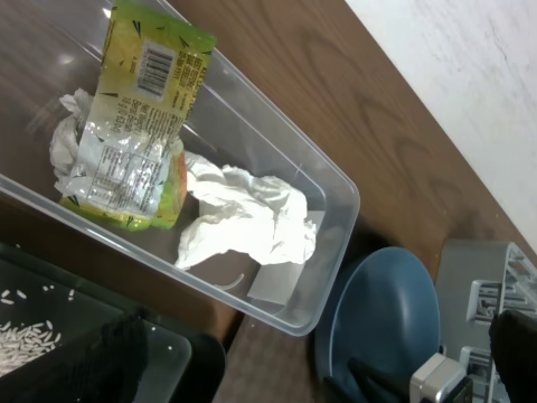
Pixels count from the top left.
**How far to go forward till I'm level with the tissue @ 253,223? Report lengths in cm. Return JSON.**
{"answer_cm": 17.9}

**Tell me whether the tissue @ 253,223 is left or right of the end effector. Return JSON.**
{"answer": "left"}

